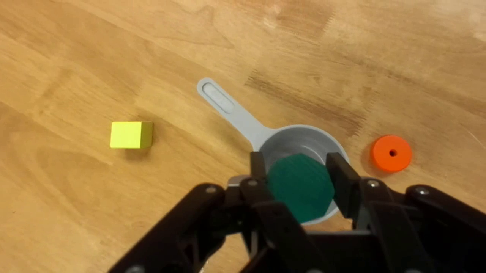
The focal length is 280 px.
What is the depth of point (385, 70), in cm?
30.1
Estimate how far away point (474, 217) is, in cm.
10.2
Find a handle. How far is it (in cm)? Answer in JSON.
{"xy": [253, 131], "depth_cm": 24.5}
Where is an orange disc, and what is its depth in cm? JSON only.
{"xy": [390, 149], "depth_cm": 27.0}
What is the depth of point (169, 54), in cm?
33.4
